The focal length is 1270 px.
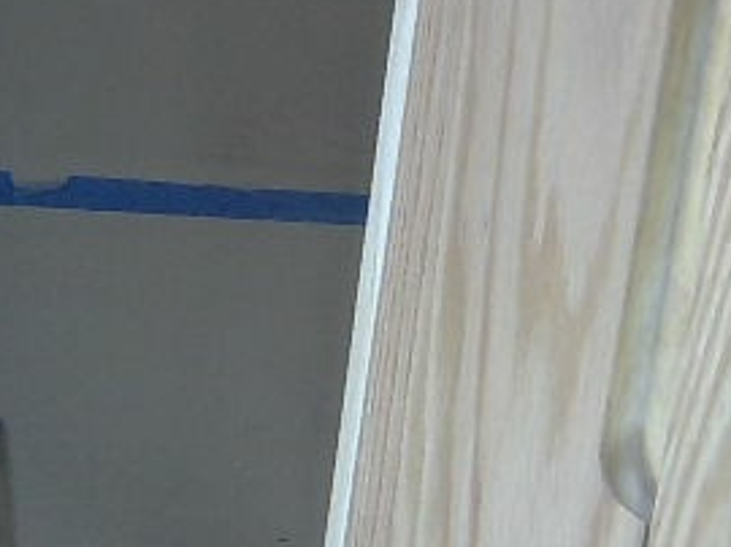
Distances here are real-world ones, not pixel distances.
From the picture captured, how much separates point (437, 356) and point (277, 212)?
72mm

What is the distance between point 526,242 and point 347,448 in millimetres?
125

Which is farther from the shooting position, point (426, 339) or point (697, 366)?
point (426, 339)

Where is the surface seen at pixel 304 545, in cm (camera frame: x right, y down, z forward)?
(-2.0, 8.7, 41.6)

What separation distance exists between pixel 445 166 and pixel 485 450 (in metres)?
0.078

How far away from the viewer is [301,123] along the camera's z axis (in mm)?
381

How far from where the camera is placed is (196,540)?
40.1cm

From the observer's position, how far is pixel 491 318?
31.9 cm

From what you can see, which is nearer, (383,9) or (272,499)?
(383,9)

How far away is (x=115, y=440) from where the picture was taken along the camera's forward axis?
384mm

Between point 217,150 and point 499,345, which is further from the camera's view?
point 217,150

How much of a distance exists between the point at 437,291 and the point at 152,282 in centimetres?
8.7

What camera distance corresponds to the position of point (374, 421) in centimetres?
38.6

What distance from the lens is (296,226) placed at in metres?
0.389

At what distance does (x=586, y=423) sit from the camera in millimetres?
278

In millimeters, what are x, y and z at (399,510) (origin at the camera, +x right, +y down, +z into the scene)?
(9, 67, 368)

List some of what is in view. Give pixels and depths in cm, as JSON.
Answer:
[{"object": "handle", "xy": [675, 226], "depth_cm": 24.8}]

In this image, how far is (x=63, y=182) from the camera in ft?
1.181
